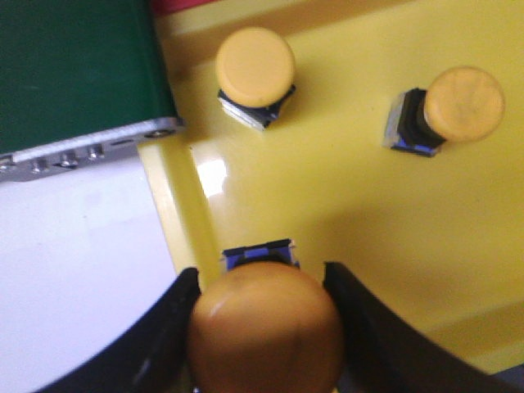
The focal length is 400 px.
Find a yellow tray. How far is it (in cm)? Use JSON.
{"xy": [428, 229], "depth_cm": 26.3}
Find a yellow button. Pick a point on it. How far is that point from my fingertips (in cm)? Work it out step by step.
Where the fingertips would meet: at (269, 297), depth ≈ 11.7 cm
Yellow button: at (255, 60), depth ≈ 18.8 cm
Forward = object depth - fingertip depth = 18.8 - 11.7 = 7.1 cm
Right of the fingertips ≈ -0.5 cm
Down from the fingertips ≈ -9.1 cm
Straight-line distance = sqrt(forward^2 + right^2 + down^2) = sqrt(7.1^2 + (-0.5)^2 + (-9.1)^2) = 11.6 cm
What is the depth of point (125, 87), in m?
0.194
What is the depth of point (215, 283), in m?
0.096
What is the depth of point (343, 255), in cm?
26.2
